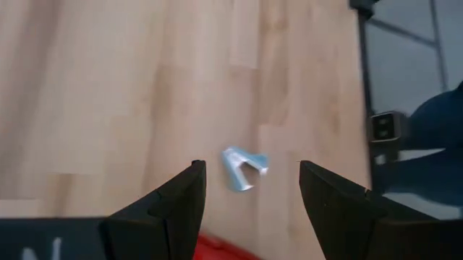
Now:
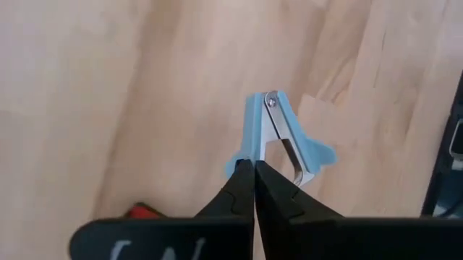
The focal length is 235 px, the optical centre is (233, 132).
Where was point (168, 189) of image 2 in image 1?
hidden
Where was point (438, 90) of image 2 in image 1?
[351, 101]
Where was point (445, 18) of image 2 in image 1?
[338, 57]
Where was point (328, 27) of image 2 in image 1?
[264, 79]
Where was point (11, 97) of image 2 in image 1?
[81, 164]
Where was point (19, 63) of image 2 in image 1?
[84, 142]
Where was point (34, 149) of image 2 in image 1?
[97, 193]
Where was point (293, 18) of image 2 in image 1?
[240, 80]
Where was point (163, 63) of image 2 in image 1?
[167, 124]
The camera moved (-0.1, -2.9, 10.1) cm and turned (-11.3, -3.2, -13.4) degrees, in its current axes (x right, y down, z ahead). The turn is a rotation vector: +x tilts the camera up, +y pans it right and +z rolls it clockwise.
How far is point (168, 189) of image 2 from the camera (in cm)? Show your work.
Match in image 1: hidden, so can't triangulate
Depth ~ 18.2 cm
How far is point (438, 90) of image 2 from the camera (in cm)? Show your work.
Match in image 1: (351, 101)
Lens distortion: small
Without the rotation = (351, 101) rotated by (11.3, 3.2, 13.4) degrees = (382, 83)
Shift in x = 382 - 438 = -56 px
Pixels from centre = 382 - 233 = 149 px
Depth = (focal length * move right - pixels from centre * move ahead) / shift = (235 * (-0.1) - 149 * 10.1) / (-56) = (-23.5 - 1504.9) / (-56) = -1528.4 / (-56) = 27.3 cm
